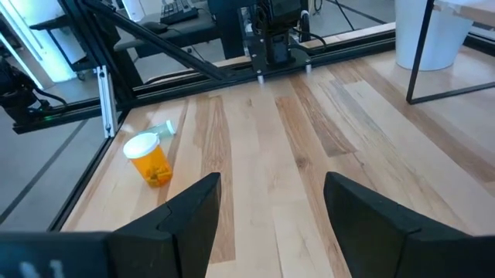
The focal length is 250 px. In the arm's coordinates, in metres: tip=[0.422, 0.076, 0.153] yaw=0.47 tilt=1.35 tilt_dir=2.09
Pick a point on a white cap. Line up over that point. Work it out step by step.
White cap: pixel (140, 146)
Where the gripper would land: below the image
Offset right in the image ≈ -0.176 m
Offset up in the image ≈ 0.186 m
Image right, in the arm's axes = (cos(yaw), sin(yaw)) = (cos(0.47), sin(0.47)) = (0.892, 0.453)
Image up, in the arm's axes = (-sin(yaw), cos(yaw)) = (-0.453, 0.892)
Move = offset right · image right + offset up · image up = -0.176 · (0.892, 0.453) + 0.186 · (-0.453, 0.892) = (-0.241, 0.086) m
New position = tip + move = (0.422, 0.076) + (-0.241, 0.086) = (0.181, 0.162) m
Distance to move = √((-0.241)² + 0.086²) = 0.256 m
Already lined up (within 0.02 m)? 0.256 ≥ 0.02, so no
